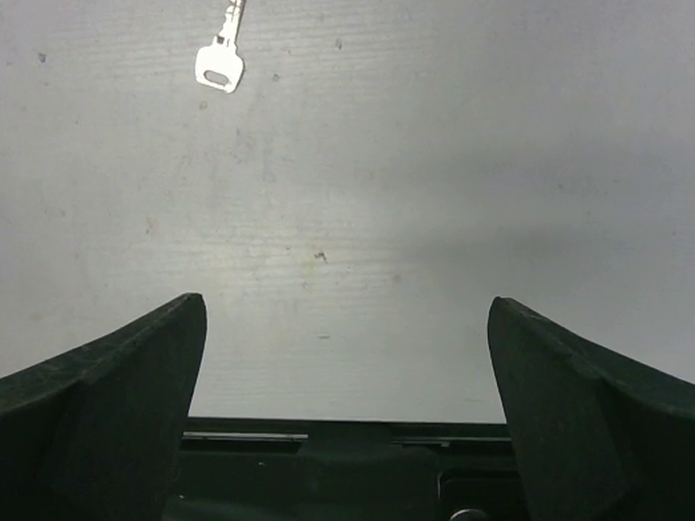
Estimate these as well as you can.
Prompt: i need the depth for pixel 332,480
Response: Looks like 34.3 cm.

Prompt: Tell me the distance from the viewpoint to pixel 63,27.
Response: About 28.1 cm from the camera.

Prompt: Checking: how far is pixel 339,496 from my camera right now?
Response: Pixel 339,496 sits about 34.5 cm away.

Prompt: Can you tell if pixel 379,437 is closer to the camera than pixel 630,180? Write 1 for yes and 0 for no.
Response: 0

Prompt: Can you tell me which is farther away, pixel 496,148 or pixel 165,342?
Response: That would be pixel 496,148.

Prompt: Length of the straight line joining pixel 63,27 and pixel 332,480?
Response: It's about 31.3 cm.

